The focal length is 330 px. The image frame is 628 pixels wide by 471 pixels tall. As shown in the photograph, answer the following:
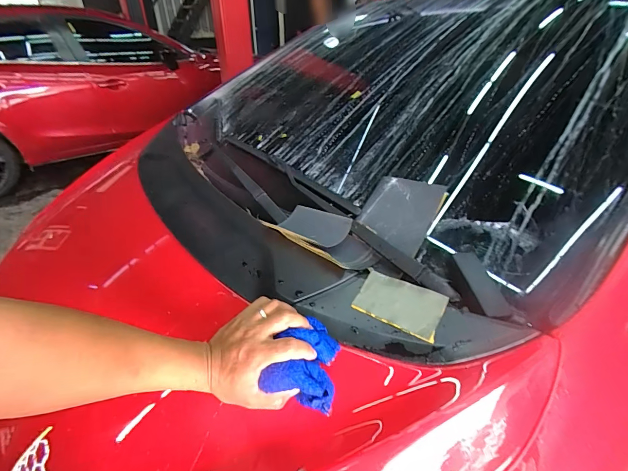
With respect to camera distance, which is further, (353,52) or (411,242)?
(353,52)

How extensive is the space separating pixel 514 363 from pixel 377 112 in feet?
2.081

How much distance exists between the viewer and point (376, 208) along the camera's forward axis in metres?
0.653

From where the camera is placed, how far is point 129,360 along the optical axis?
0.336 metres

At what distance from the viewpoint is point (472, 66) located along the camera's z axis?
815 mm

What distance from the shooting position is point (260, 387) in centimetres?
39.8

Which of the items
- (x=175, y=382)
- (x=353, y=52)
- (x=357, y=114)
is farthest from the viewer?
(x=353, y=52)

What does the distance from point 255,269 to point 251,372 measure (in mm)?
212

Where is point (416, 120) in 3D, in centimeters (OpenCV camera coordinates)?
(23.4, -26.2, 76.0)

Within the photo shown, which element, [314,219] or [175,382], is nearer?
[175,382]

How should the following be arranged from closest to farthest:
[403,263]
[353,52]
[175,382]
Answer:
1. [175,382]
2. [403,263]
3. [353,52]

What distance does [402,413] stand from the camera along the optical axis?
0.388 metres

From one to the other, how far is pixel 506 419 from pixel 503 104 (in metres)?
0.600

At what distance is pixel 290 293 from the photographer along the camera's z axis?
51.7cm

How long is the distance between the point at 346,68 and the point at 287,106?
221mm

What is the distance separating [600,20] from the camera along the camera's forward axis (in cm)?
77.7

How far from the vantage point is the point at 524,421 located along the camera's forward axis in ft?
1.258

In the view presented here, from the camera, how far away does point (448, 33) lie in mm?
973

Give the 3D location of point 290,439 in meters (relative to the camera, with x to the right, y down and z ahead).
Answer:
(-0.028, 0.245, 0.401)

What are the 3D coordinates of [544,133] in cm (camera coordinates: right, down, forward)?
(42.9, -19.1, 62.2)

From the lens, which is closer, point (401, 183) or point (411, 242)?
point (411, 242)

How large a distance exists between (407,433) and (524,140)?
21.67 inches

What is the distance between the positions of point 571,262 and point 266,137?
0.776 metres
